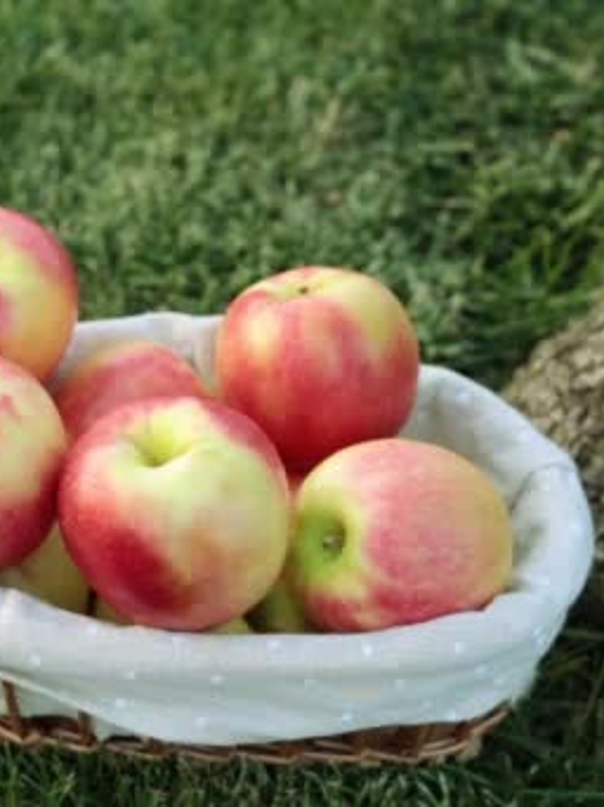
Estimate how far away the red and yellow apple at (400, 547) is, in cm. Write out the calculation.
Opposite edges: (291, 538), (513, 537)
True size ≈ 7.8 cm
Apparent size = sqrt((513 - 291)^2 + (538 - 537)^2) = 222 px
Focal length ≈ 2360 px
Depth = focal length * true size / apparent size = 2360 * 7.8 / 222 = 82.9 cm
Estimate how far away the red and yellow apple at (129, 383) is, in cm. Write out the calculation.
Opposite edges: (56, 403), (189, 361)
True size ≈ 5.3 cm
Apparent size = sqrt((189 - 56)^2 + (403 - 361)^2) = 139 px
Depth = focal length * true size / apparent size = 2360 * 5.3 / 139 = 90.0 cm
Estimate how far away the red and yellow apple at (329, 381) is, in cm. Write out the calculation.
Opposite edges: (304, 266), (304, 472)
True size ≈ 7.7 cm
Apparent size = 472 - 266 = 206 px
Depth = focal length * true size / apparent size = 2360 * 7.7 / 206 = 88.2 cm
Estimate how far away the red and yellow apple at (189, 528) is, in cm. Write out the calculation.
Opposite edges: (174, 397), (174, 631)
True size ≈ 8.0 cm
Apparent size = 631 - 397 = 234 px
Depth = focal length * true size / apparent size = 2360 * 8.0 / 234 = 80.7 cm
